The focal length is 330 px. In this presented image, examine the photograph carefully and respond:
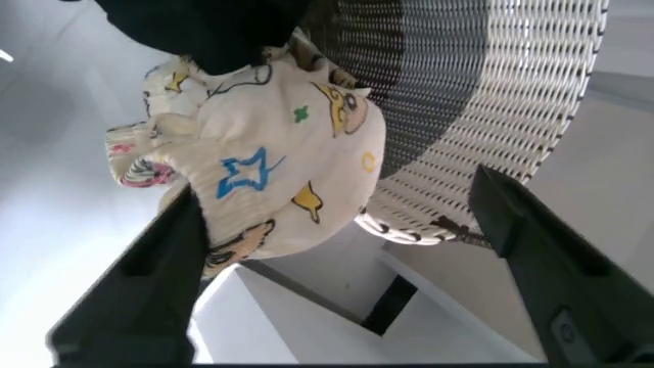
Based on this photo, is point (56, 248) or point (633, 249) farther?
point (633, 249)

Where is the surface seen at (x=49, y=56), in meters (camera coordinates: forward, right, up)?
(0.452, -0.382, 0.176)

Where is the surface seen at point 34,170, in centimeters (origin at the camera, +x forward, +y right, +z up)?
(49.6, -44.3, 2.0)

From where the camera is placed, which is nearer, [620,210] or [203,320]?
[203,320]

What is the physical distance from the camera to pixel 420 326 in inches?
45.15

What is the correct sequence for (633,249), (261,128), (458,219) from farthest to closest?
1. (633,249)
2. (458,219)
3. (261,128)

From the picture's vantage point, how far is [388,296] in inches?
50.00

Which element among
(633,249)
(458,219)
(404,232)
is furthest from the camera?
(633,249)

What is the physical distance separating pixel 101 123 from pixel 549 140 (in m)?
0.669

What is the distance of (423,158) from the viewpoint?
1.586 ft

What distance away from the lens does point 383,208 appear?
360mm

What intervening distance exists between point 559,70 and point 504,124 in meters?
0.106

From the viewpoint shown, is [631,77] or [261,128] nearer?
[261,128]

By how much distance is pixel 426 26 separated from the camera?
568mm

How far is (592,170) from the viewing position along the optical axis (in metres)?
0.961

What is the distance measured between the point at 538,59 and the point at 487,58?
73 mm

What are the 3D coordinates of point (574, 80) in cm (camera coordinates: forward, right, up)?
(47.3, 36.2, 14.9)

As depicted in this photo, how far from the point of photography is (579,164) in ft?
3.223

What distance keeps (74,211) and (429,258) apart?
94.7 cm

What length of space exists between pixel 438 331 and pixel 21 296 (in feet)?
3.610

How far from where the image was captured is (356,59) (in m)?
0.673

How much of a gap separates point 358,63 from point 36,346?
0.828 meters

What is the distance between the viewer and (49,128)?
1.591ft
